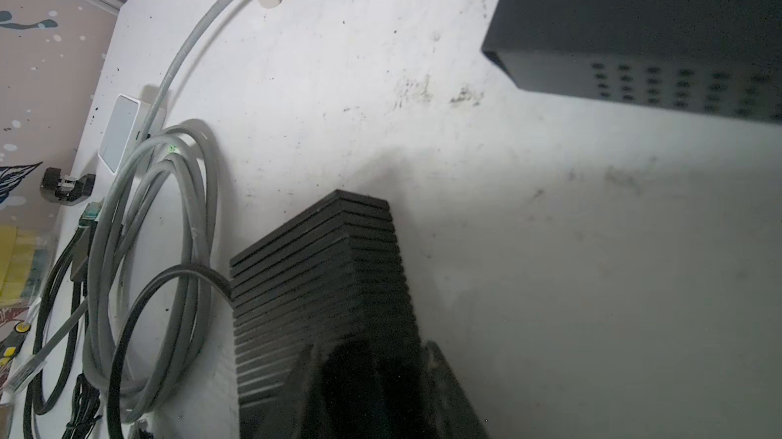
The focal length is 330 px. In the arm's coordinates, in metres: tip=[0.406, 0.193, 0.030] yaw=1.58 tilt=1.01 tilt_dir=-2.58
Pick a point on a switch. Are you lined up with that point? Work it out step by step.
Switch: pixel (323, 280)
Spot straight below the gripper: (367, 360)
Offset right in the image ≈ -0.014 m
Offset up in the image ≈ 0.020 m
Image right, in the arm's axes = (cos(yaw), sin(yaw)) = (cos(1.58), sin(1.58)) = (-0.009, 1.000)
Image up, in the arm's axes = (-sin(yaw), cos(yaw)) = (-1.000, -0.009)
Move = offset right × image right + offset up × image up = -0.014 × (-0.009, 1.000) + 0.020 × (-1.000, -0.009) = (-0.020, -0.014) m
Goal = tip + move = (0.406, 0.193) + (-0.020, -0.014) = (0.386, 0.179) m
Length of the move = √((-0.020)² + (-0.014)²) = 0.024 m
Lined up (within 0.02 m)? 0.024 ≥ 0.02, so no
